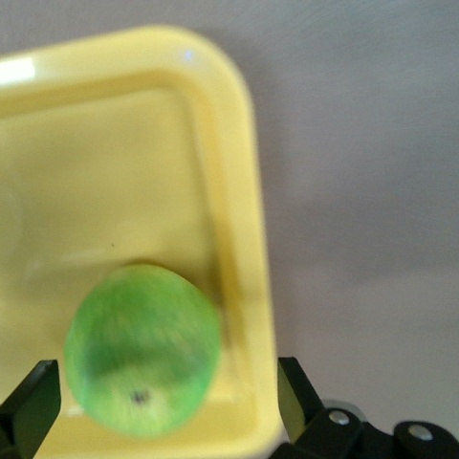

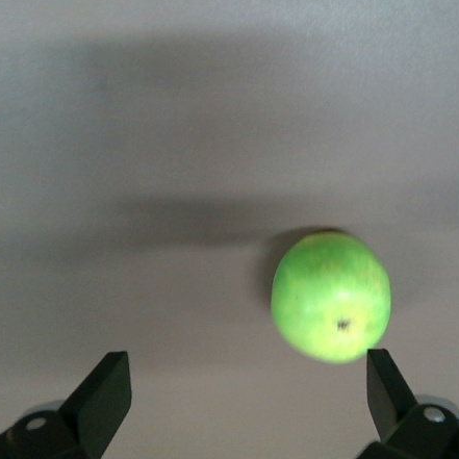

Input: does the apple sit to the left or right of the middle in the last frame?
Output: right
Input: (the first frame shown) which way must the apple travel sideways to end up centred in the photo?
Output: right
